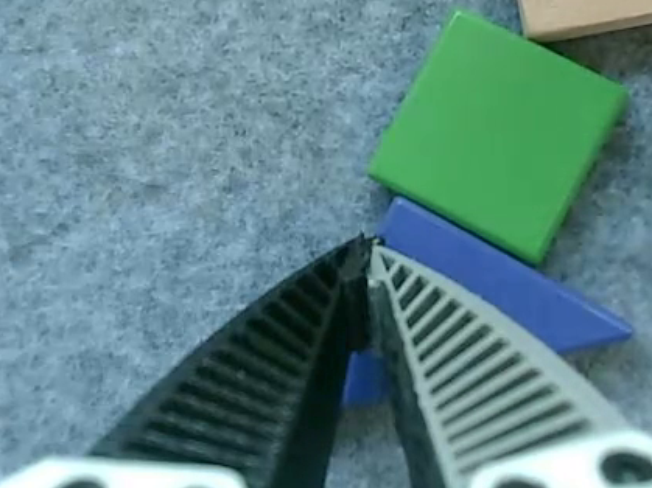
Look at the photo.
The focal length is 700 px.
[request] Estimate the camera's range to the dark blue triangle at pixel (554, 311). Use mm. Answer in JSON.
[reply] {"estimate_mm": 121}
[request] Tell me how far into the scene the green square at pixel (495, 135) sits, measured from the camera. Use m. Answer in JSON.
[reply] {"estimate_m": 0.125}
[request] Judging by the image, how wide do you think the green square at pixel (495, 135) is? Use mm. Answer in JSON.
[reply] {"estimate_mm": 35}
